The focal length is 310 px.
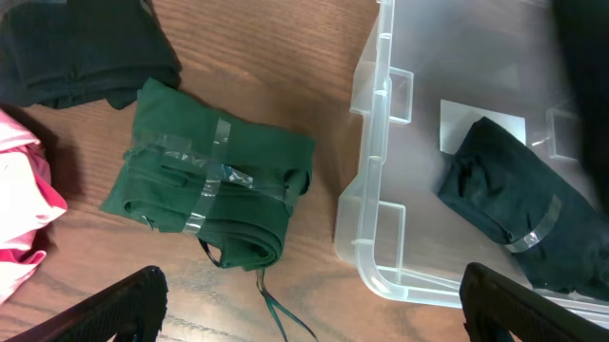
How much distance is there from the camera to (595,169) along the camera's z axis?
413mm

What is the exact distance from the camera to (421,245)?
34.1 cm

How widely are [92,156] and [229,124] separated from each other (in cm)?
13.8

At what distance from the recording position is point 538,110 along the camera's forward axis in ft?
1.375

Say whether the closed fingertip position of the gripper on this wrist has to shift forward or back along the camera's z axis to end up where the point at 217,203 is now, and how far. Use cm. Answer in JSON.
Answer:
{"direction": "forward", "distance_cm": 17.4}

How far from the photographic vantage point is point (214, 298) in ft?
0.956

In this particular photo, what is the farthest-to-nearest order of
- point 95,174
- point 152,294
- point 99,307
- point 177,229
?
point 95,174 > point 177,229 > point 152,294 > point 99,307

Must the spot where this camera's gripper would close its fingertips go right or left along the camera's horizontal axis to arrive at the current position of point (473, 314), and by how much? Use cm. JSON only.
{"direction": "right", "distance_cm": 4.9}

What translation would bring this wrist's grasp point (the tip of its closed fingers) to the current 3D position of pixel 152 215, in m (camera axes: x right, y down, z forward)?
(-0.126, 0.002, 0.158)

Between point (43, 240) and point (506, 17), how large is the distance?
0.635 meters

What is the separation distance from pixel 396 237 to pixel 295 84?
0.208 meters

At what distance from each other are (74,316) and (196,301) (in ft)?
0.819

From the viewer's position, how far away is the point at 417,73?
0.393 metres

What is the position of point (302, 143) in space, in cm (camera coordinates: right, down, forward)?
(-0.5, -2.8, 31.1)

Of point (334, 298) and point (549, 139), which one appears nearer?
point (334, 298)

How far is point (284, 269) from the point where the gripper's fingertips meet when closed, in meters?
0.225

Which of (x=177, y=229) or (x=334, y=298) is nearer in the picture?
(x=177, y=229)

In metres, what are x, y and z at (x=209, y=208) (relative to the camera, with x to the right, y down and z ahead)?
(-0.084, 0.032, 0.267)

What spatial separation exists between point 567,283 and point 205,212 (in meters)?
0.381

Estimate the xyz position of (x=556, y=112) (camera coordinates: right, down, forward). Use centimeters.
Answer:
(34.5, -8.2, 42.4)

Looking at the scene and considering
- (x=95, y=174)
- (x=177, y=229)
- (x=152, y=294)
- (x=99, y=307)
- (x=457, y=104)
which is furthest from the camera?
(x=457, y=104)

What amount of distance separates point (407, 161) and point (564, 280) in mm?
207

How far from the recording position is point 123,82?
290mm

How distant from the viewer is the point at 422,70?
0.397m

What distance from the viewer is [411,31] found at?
16.18 inches

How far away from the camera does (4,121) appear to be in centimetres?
26.7

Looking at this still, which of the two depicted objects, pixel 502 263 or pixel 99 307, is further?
pixel 502 263
